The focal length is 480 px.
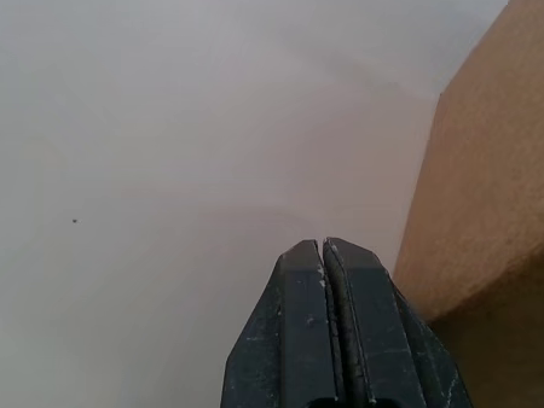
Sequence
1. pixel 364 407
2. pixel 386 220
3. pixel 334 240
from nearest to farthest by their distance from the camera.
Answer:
pixel 364 407, pixel 334 240, pixel 386 220

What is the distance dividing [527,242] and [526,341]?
0.018 meters

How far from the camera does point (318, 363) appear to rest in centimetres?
6.0

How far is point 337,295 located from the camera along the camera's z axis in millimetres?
72

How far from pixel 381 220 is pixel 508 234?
0.180 feet

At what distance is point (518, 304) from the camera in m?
0.065

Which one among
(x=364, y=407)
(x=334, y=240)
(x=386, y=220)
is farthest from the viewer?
(x=386, y=220)

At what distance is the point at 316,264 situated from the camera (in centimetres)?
7.7

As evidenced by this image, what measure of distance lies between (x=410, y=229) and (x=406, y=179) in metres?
0.026

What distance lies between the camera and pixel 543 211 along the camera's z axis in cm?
6.1

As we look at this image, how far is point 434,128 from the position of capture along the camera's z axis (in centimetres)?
13.8

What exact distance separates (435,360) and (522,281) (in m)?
0.016

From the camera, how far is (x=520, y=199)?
68 millimetres

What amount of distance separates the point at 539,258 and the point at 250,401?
0.134ft

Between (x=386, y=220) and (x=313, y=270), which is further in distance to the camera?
(x=386, y=220)

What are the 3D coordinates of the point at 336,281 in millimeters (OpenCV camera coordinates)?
(10, 12, 74)

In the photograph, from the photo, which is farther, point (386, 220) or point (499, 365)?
point (386, 220)

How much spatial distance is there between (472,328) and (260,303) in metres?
0.032

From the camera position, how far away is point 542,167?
66mm

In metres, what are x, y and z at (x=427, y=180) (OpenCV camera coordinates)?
(0.037, -0.006, 0.115)

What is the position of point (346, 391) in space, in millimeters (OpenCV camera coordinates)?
(9, 24, 60)

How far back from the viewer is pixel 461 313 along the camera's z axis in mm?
69
